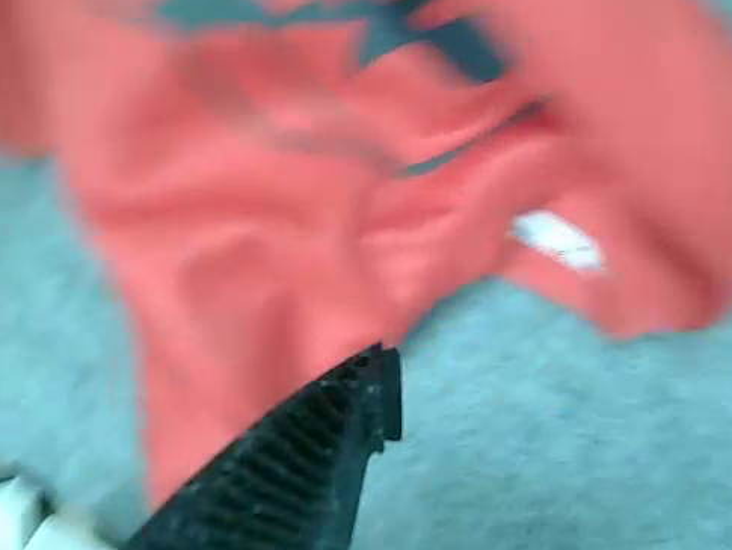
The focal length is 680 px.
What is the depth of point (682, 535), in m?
0.289
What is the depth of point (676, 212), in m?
0.235
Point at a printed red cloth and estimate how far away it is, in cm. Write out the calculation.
Position in the image: (352, 179)
Endpoints: (75, 209), (707, 5)
Apparent size = √((707 - 75)² + (209 - 5)²) = 664 px
Actual size ≈ 20.9 cm
Distance from the camera = focal length × actual size / apparent size = 680 × 20.9 / 664 = 21.4 cm
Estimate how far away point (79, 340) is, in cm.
24.3
